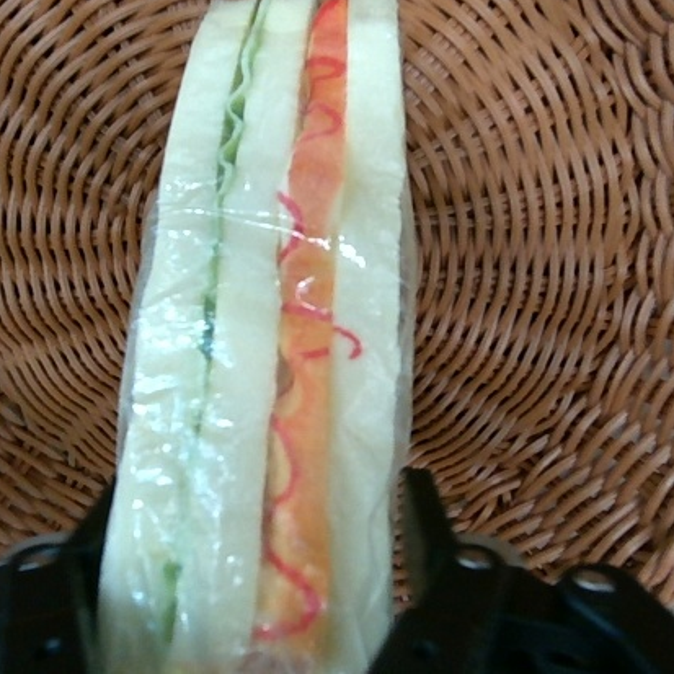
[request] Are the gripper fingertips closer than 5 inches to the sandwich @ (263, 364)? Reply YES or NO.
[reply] YES.
